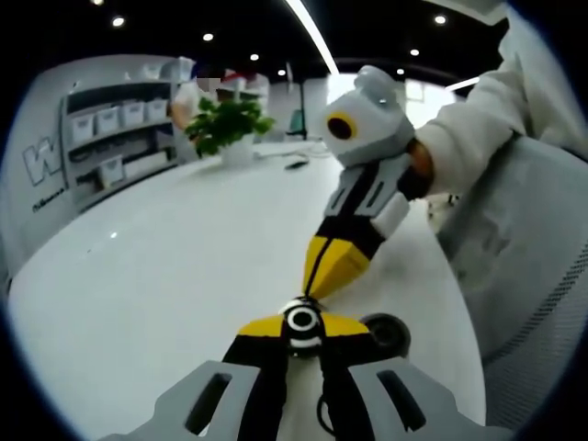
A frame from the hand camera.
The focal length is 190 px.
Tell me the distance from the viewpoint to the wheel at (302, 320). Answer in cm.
Approx. 12.2 centimetres
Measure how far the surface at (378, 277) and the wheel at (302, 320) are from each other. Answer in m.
Approx. 0.094 metres
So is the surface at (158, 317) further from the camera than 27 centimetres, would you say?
No
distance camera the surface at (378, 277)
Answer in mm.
Approx. 176 millimetres
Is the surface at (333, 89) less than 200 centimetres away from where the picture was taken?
No
